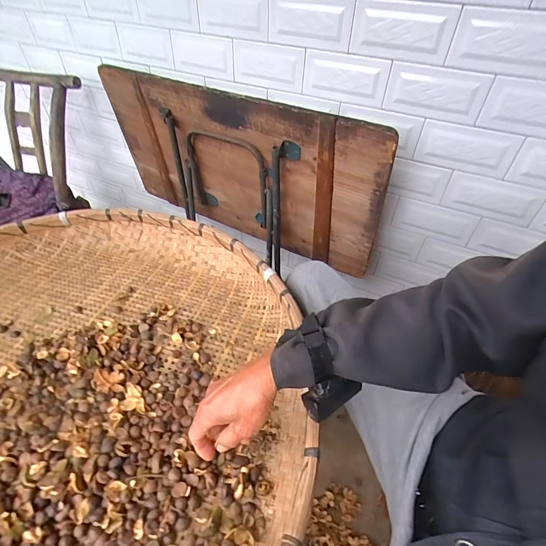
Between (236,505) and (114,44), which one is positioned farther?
(114,44)

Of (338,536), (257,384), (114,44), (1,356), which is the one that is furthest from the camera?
(114,44)

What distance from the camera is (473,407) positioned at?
1.461ft

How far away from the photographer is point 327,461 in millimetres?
857

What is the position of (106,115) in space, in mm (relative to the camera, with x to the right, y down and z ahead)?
(-639, -607, 1285)

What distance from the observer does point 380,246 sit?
101.7 centimetres

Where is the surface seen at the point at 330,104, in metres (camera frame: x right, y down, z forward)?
(0.148, -0.436, 0.867)

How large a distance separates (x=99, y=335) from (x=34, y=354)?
106 mm

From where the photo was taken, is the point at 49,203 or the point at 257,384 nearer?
the point at 257,384

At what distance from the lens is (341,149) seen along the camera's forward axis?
0.739 metres

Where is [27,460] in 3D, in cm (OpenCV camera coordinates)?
(-32.7, 25.1, 44.6)

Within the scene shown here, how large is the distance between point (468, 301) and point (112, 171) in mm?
1542

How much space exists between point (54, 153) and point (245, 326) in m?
0.946

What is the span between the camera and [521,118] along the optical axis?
2.282 ft

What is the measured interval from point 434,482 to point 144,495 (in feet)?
1.163

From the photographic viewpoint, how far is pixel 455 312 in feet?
1.186

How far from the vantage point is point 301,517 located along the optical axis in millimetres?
355

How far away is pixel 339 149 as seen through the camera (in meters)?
0.741

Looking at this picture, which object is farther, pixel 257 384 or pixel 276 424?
pixel 276 424

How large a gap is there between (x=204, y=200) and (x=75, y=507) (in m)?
0.913

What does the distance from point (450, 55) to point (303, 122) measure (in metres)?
0.316

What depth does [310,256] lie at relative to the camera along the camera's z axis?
105.0cm

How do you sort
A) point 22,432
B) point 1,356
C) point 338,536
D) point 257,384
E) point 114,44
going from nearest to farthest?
1. point 257,384
2. point 22,432
3. point 1,356
4. point 338,536
5. point 114,44
